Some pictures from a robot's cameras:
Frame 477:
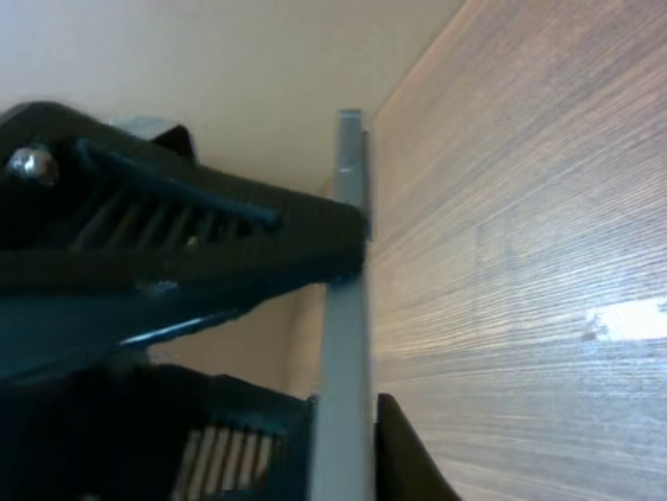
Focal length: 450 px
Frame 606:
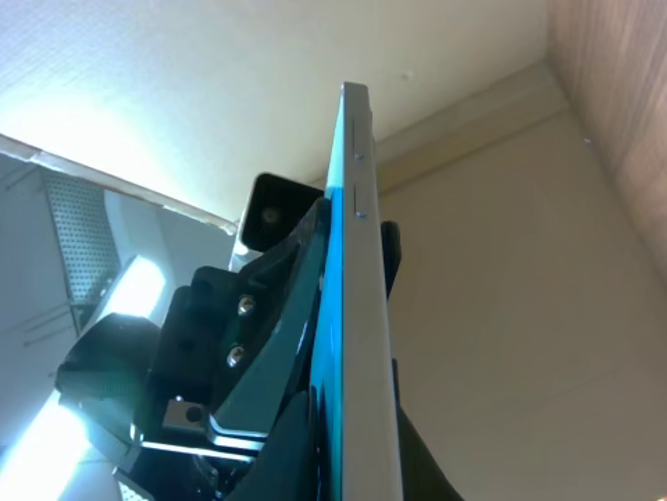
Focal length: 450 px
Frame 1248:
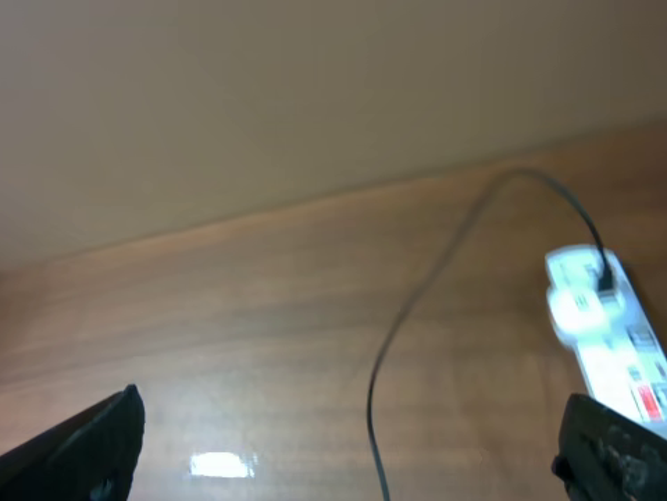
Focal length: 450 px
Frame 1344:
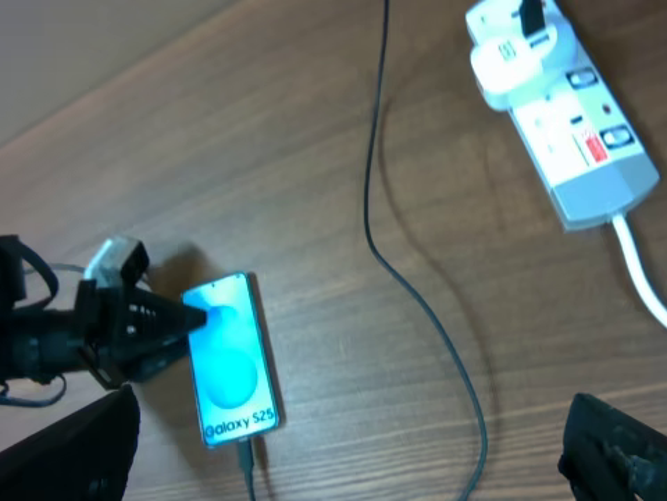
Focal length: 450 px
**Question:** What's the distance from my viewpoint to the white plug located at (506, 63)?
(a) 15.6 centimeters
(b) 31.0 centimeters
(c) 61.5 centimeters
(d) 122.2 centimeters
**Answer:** (b)

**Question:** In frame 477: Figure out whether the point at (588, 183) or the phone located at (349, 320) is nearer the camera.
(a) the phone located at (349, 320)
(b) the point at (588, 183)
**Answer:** (a)

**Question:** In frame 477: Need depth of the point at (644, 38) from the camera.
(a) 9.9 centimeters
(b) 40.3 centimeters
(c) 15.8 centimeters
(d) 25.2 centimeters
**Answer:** (d)

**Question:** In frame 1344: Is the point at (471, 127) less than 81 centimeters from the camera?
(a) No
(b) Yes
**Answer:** (b)

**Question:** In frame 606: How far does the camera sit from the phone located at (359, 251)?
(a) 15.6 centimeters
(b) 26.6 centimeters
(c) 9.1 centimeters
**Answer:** (c)

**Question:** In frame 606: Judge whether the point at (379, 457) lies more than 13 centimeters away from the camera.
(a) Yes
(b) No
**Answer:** (b)

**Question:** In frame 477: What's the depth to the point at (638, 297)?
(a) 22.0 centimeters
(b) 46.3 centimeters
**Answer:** (a)

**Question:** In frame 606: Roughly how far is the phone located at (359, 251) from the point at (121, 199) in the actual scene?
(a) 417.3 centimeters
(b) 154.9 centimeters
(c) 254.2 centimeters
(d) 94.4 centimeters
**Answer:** (c)

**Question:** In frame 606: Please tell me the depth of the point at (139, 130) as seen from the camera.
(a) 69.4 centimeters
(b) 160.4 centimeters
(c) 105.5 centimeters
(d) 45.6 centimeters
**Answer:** (a)

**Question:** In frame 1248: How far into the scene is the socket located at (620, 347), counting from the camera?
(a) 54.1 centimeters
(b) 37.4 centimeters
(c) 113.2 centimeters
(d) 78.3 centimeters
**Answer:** (b)

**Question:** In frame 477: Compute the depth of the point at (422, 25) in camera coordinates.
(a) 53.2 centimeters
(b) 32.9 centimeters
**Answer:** (a)

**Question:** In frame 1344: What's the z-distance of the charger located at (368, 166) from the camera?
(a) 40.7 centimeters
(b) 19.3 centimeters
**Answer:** (a)

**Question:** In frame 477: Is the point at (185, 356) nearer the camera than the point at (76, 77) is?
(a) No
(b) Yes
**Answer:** (a)

